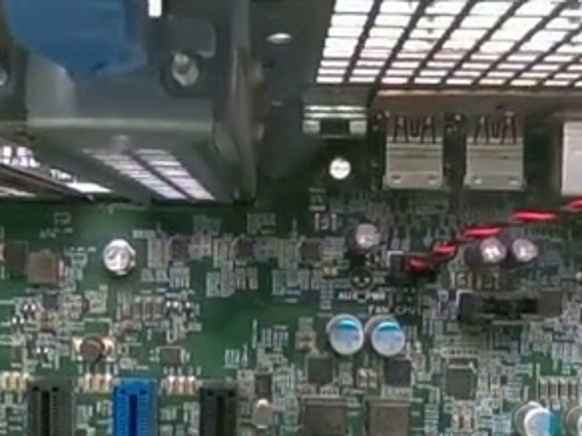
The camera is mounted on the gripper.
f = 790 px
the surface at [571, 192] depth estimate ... 0.166m
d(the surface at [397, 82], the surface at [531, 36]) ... 0.035m
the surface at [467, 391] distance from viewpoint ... 0.190m
